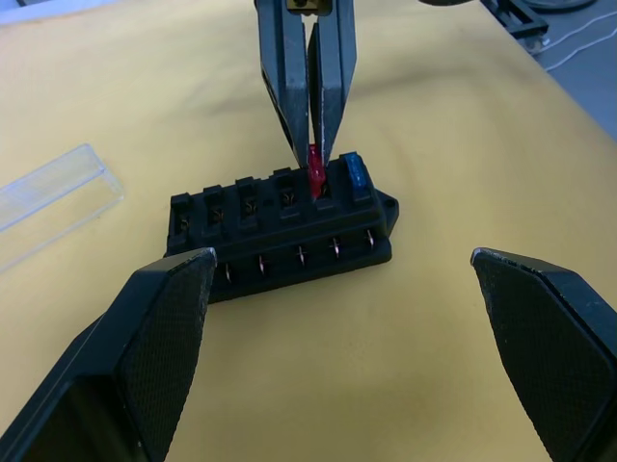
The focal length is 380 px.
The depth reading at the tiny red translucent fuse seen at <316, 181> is 151 mm.
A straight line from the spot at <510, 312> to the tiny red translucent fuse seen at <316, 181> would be 87 mm long.
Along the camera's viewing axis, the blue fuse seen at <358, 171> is 149 mm out.
